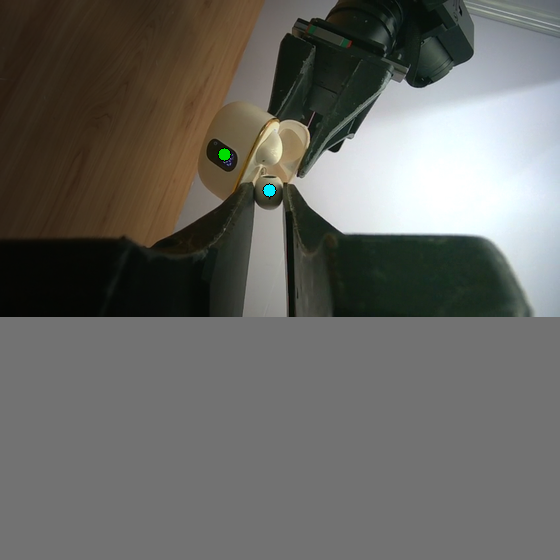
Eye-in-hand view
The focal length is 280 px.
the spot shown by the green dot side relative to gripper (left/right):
Left
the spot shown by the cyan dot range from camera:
0.14 metres
